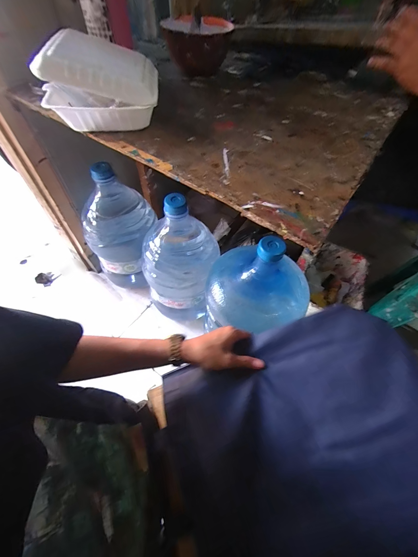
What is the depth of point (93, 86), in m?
0.38
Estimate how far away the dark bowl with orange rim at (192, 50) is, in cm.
60.7
